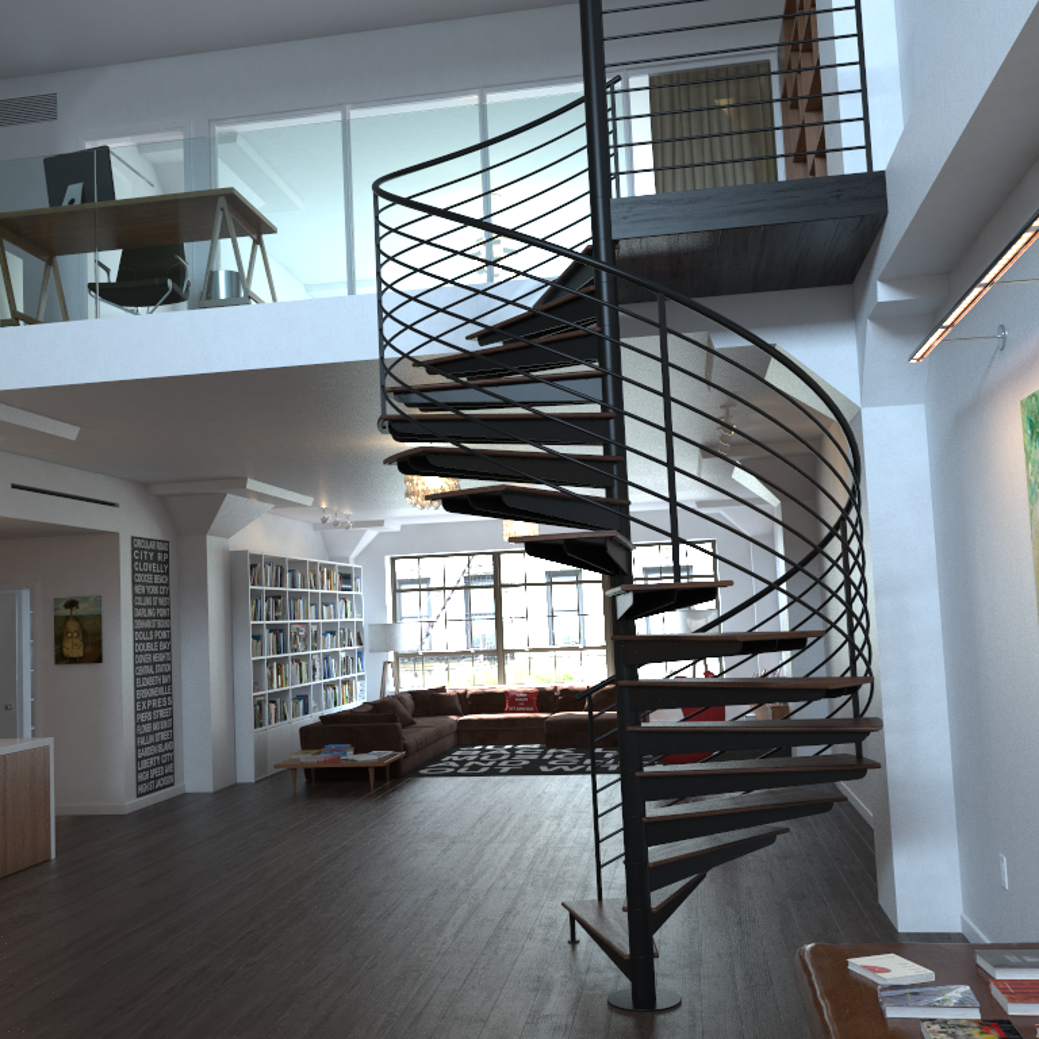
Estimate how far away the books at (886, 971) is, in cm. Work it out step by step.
Endpoints: (853, 971), (929, 969)
True size ≈ 23.1 cm
Size in the image = √((929 - 853)² + (971 - 969)²) = 76 px
Focal length ≈ 1200 px
Depth = focal length · true size / size in the image = 1200 · 23.1 / 76 = 364.7 cm
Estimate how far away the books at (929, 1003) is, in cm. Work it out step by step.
Endpoints: (879, 1001), (978, 1001)
True size ≈ 27.2 cm
Size in the image = 978 - 879 = 99 px
Depth = focal length · true size / size in the image = 1200 · 27.2 / 99 = 329.7 cm
